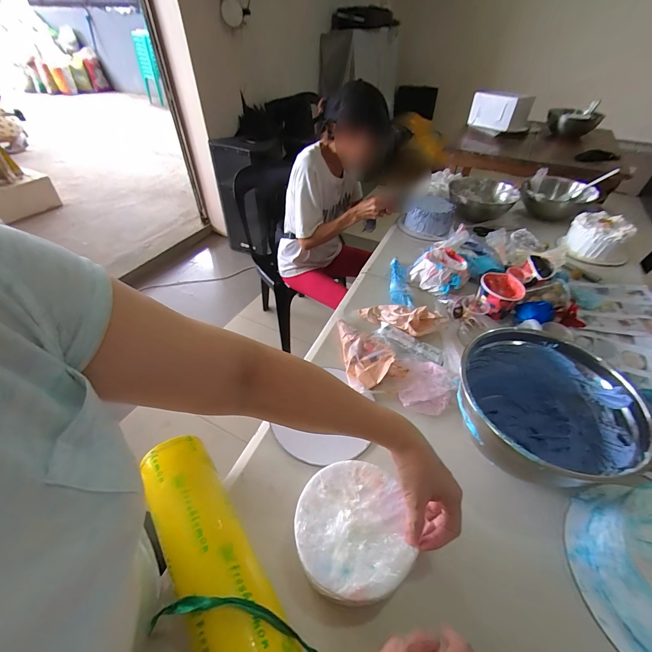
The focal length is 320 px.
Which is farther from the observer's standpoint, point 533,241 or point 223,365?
point 533,241

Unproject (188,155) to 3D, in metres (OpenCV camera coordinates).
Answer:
(-0.848, -1.051, 1.973)

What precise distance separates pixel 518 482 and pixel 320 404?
1.193 feet

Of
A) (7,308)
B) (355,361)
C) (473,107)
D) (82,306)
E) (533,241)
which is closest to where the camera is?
(7,308)

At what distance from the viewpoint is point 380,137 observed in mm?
1048

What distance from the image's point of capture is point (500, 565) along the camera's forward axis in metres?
0.449

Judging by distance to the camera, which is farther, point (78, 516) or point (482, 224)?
point (482, 224)

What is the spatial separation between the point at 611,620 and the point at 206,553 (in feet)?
1.623

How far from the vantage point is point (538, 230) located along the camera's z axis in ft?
3.680

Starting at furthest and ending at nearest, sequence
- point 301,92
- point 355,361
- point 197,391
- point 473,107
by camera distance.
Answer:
1. point 301,92
2. point 473,107
3. point 355,361
4. point 197,391

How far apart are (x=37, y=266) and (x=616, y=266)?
125.9cm

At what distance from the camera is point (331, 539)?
0.383 m

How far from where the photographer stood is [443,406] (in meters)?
0.599

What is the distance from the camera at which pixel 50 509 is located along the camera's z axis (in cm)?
17.5

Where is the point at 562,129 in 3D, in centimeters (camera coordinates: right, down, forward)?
(104.0, -86.5, 140.6)

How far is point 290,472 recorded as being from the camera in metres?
0.514

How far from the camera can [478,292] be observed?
2.473 ft

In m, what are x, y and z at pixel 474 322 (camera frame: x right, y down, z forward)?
(0.333, -0.007, 0.714)

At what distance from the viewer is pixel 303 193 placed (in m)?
1.074

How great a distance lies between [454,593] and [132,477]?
1.545ft

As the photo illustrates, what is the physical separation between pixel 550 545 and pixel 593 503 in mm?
108

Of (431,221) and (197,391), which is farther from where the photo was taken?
(431,221)

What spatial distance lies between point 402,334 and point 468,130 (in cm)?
130.7
